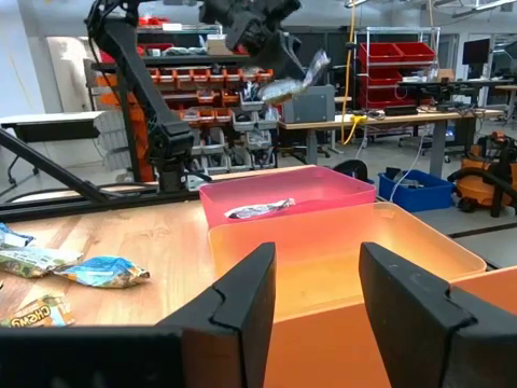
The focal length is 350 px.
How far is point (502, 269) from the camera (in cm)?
21.8
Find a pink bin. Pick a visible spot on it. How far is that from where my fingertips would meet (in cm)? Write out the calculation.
Where the fingertips would meet: at (319, 255), depth ≈ 10.9 cm
Pink bin: at (322, 189), depth ≈ 70.0 cm
Forward = object depth − fingertip depth = 70.0 − 10.9 = 59.1 cm
Right of the fingertips ≈ 6.4 cm
Down from the fingertips ≈ -3.1 cm
Straight-line distance = √(forward² + right² + down²) = √(59.1² + 6.4² + (-3.1)²) = 59.5 cm
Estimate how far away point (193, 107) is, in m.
2.232
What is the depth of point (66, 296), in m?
0.420
